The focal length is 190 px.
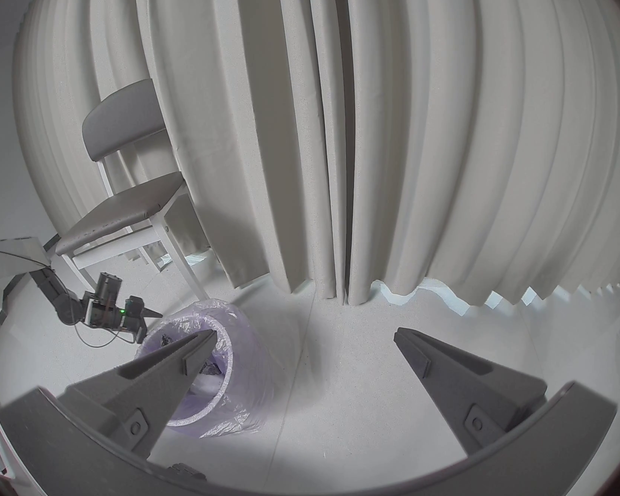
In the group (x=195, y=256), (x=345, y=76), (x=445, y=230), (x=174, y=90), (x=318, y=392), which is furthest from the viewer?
(x=195, y=256)

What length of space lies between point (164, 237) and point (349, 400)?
609 mm

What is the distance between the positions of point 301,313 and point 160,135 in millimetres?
842

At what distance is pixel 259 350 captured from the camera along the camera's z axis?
35.8 centimetres

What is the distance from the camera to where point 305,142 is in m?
0.338

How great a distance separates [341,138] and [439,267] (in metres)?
0.548

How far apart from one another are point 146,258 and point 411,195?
1091mm

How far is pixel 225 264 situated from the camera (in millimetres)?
625

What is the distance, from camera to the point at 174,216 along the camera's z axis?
0.739 metres

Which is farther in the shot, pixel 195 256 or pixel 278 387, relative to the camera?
pixel 195 256

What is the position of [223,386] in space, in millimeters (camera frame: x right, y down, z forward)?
(-136, 225, 257)

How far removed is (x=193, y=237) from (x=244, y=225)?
1.412 ft

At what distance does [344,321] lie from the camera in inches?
23.38

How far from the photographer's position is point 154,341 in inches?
12.67

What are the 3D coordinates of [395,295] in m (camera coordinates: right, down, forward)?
(0.304, 0.169, 0.648)

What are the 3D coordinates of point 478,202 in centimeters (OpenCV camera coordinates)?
(43.6, -10.9, 39.7)

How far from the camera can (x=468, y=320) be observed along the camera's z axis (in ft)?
1.726

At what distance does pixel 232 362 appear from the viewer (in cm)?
29.1

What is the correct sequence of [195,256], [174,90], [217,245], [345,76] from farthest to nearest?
[195,256] > [217,245] > [174,90] > [345,76]

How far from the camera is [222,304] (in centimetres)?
41.4

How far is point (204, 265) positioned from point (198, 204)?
455mm

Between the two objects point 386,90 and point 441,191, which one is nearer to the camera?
point 386,90

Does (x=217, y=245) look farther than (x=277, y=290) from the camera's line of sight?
No
